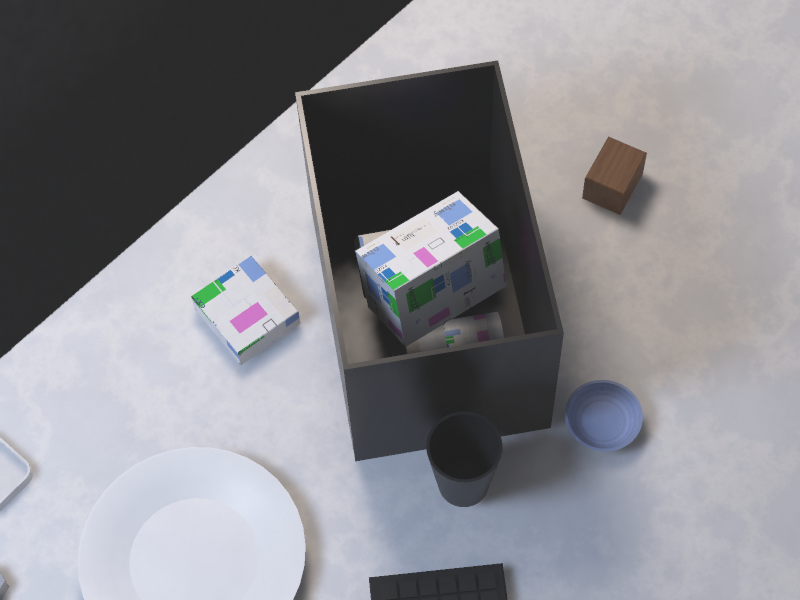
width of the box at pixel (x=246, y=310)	0.08m
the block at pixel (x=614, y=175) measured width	0.05m
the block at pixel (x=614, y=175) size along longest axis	0.07m
